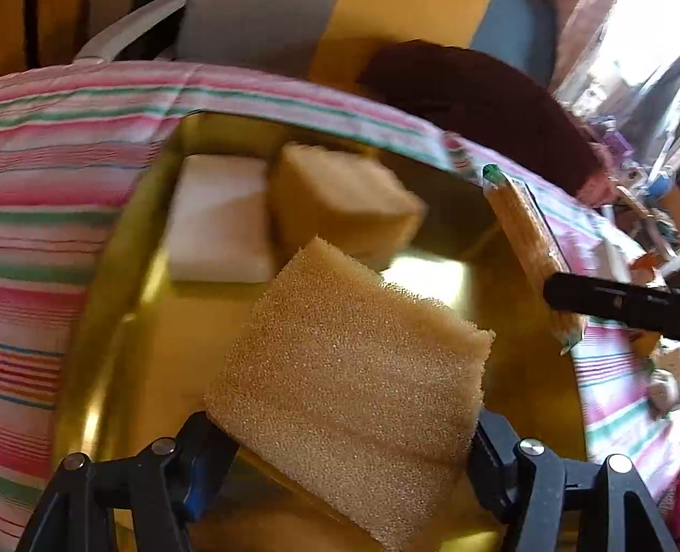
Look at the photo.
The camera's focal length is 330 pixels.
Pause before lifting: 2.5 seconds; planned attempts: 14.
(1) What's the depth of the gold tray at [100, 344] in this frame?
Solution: approximately 122 mm
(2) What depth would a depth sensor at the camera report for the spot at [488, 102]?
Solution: approximately 625 mm
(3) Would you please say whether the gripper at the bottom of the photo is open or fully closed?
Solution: The gripper is partly open, with its fingers apart on either side of an object.
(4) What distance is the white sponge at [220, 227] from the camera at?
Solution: approximately 179 mm
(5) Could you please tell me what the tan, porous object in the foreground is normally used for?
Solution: Wiping and cleaning
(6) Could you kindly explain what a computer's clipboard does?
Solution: It temporarily holds copied or cut content so that it can be pasted elsewhere.
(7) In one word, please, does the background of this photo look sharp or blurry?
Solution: Blurry
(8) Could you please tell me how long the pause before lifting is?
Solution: The pause before lifting is 2.5 seconds.
